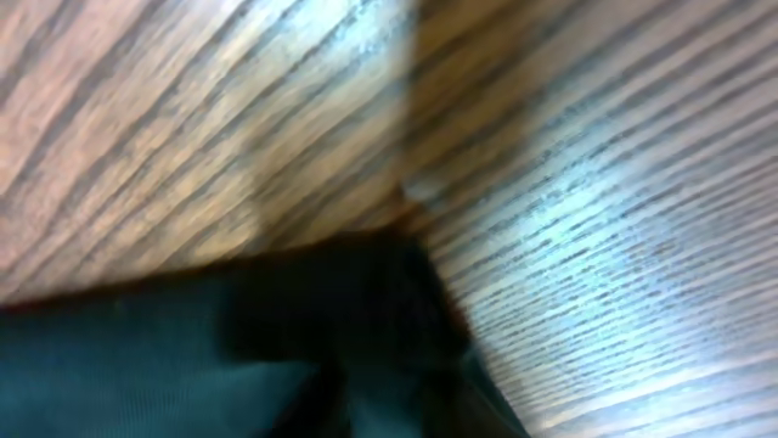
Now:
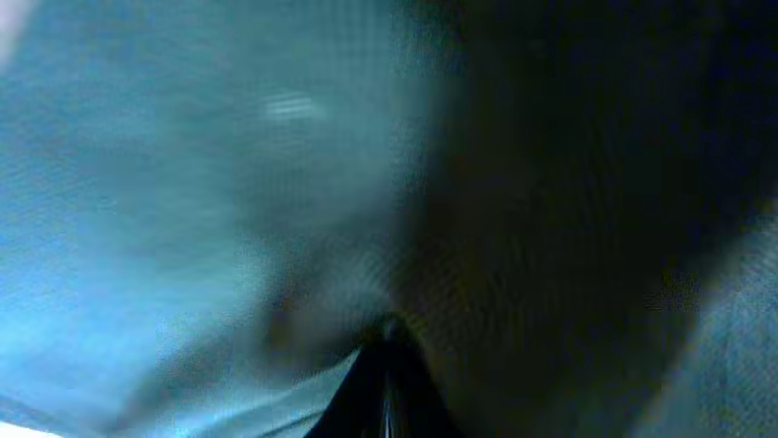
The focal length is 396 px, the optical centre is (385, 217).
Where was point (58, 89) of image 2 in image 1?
out of view
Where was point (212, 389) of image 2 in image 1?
out of view
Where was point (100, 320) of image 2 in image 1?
out of view
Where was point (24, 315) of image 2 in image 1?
out of view
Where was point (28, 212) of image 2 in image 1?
out of view
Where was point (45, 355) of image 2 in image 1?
out of view
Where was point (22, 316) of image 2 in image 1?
out of view
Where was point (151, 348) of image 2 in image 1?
out of view
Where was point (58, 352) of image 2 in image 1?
out of view
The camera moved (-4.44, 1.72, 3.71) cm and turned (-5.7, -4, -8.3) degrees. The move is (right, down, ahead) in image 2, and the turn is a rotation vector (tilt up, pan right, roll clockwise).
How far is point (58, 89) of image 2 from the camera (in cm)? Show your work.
Match in image 1: out of view, so can't triangulate
Depth by eye: about 7.9 cm
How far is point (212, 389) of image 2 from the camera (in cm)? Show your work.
Match in image 1: out of view, so can't triangulate
Depth by eye: about 12.7 cm
